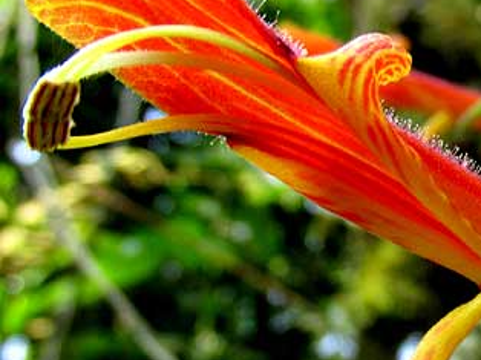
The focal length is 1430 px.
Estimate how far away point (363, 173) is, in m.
0.117
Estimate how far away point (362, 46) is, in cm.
10.8
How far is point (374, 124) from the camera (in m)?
0.110
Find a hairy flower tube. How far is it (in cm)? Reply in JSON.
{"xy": [310, 143], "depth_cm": 11.7}
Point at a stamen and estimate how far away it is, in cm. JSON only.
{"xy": [109, 58], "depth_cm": 10.7}
